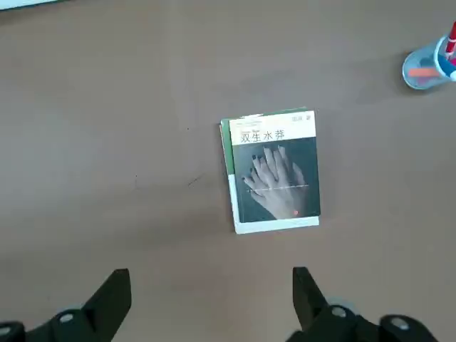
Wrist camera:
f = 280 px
What side-to-side motion aligns the claw with the green-and-white book at (229, 159), in cm?

Right 0.7cm.

What's the depth to the green-and-white book at (229, 159), in cm?

56.6cm.

Looking through the wrist camera, do I go up or down to face the green-and-white book at (229, 159) head-on?

Up.

